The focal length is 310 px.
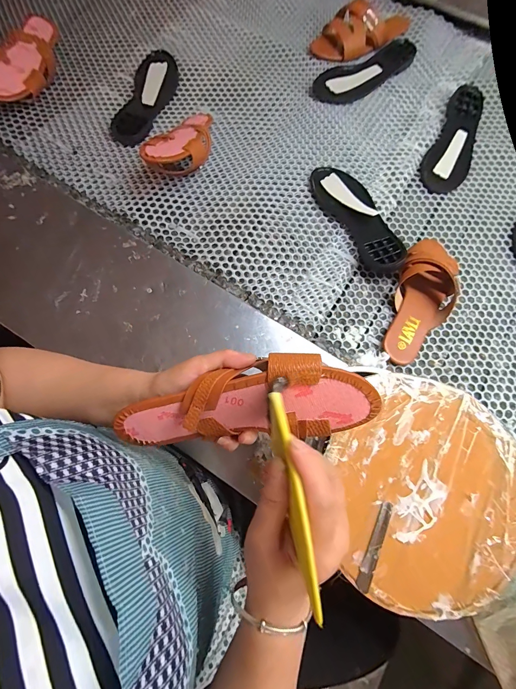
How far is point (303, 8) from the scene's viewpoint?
742mm

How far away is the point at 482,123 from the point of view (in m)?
0.655

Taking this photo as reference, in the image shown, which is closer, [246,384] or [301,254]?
[246,384]

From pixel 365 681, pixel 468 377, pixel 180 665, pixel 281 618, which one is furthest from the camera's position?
pixel 365 681

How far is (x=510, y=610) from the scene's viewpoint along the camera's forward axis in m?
0.349

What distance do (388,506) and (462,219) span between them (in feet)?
1.768

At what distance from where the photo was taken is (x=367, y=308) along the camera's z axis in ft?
1.707

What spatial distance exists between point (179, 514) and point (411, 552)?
25.2 cm

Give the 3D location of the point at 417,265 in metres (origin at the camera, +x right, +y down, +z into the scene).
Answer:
(0.256, -0.126, 0.490)

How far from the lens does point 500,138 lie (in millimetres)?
644

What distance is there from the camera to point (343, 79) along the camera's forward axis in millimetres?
659

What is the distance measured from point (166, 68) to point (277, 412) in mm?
825

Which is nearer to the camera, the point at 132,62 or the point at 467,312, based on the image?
the point at 467,312

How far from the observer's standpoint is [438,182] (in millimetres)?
604

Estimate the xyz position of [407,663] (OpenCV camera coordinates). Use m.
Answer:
(0.526, 1.124, 1.078)

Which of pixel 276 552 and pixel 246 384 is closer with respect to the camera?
pixel 276 552

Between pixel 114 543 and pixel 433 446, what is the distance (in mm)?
343

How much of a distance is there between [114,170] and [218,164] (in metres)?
0.203

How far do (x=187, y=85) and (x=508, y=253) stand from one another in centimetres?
75.2

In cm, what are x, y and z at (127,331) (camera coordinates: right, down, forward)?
(-20.7, -2.0, 48.3)

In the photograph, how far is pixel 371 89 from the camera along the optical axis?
2.177ft

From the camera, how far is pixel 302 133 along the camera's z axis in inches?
24.72

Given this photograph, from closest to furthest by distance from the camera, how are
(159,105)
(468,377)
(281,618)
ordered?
(281,618), (468,377), (159,105)
